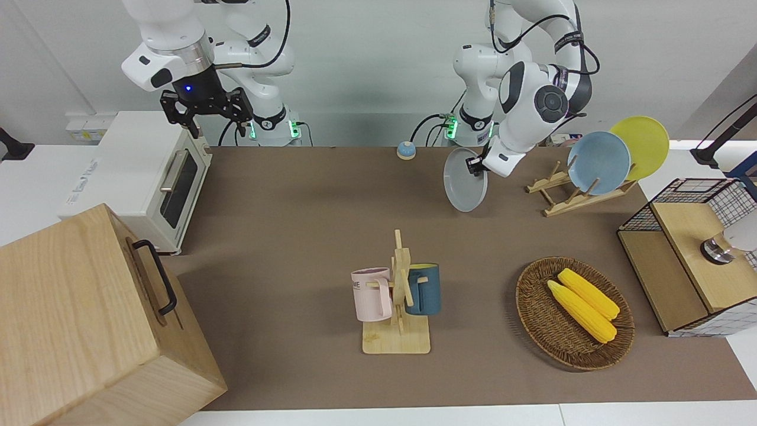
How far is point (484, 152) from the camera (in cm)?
88.8
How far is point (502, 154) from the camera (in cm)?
80.5
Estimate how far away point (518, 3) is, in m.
0.803
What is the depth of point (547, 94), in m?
0.683
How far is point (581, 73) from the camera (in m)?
0.757
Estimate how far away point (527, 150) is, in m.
0.789
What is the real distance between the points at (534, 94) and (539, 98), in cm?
1.4
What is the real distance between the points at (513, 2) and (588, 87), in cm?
26.1
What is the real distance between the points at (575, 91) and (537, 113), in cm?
13.3
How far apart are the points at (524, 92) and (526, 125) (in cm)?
7.1
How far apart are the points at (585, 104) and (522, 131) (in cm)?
16.1
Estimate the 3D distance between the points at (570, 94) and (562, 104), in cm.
8.6
